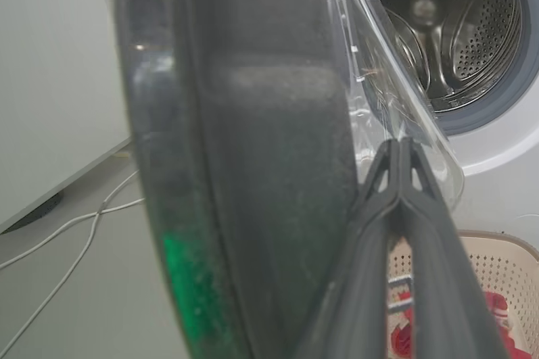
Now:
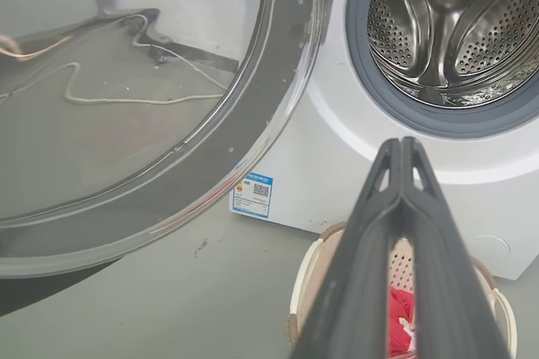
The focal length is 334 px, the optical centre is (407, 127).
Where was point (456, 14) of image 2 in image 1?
[438, 28]
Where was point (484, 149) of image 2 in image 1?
[491, 135]
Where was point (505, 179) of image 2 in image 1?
[519, 156]
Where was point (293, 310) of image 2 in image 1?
hidden
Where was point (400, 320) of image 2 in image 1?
hidden
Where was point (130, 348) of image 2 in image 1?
out of view
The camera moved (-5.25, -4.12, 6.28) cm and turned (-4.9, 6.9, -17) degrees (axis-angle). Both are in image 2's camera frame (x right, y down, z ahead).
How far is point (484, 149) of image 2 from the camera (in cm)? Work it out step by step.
Same point in image 1: (491, 135)
Lens distortion: small
Without the rotation = (491, 135) rotated by (4.9, -6.9, 17) degrees = (448, 125)
Parallax in x = 448 - 484 = -36 px
Pixels from centre = 448 - 407 = 41 px
Depth = (focal length * move right - pixels from centre * move ahead) / parallax = (334 * (-5.25) - 41 * 6.28) / (-36) = (-1753.5 - 257.48) / (-36) = -2010.98 / (-36) = 55.9 cm
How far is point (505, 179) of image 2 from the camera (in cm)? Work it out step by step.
Same point in image 1: (519, 156)
Lens distortion: small
Without the rotation = (519, 156) rotated by (4.9, -6.9, 17) degrees = (467, 152)
Parallax in x = 467 - 505 = -38 px
Pixels from centre = 467 - 407 = 60 px
Depth = (focal length * move right - pixels from centre * move ahead) / parallax = (334 * (-5.25) - 60 * 6.28) / (-38) = (-1753.5 - 376.8) / (-38) = -2130.3 / (-38) = 56.1 cm
